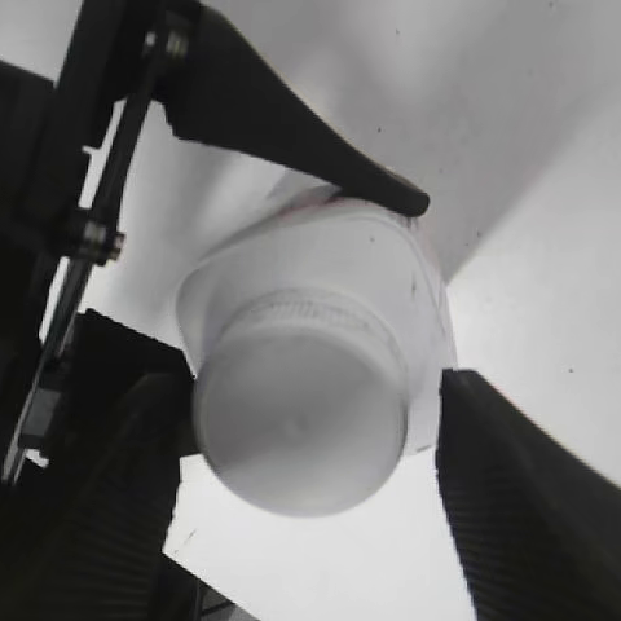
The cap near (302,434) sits 113 mm from the camera.
